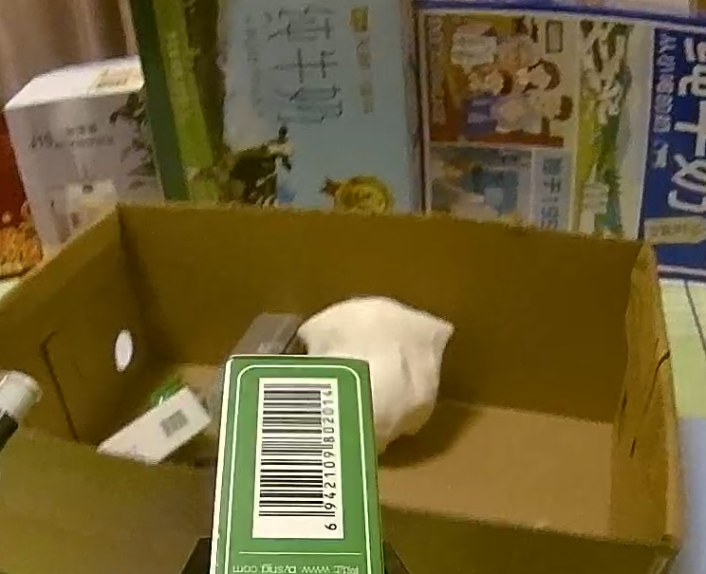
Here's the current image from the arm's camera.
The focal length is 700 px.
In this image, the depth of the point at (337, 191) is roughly 57.3 centimetres.
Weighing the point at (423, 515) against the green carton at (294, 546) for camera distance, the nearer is the green carton at (294, 546).
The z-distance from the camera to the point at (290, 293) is 45.1 centimetres.
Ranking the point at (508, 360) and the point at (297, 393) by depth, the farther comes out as the point at (508, 360).
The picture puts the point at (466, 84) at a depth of 55.2 centimetres.
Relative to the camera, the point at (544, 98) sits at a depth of 54.3 centimetres.
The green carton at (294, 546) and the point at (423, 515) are 12.0 centimetres apart.
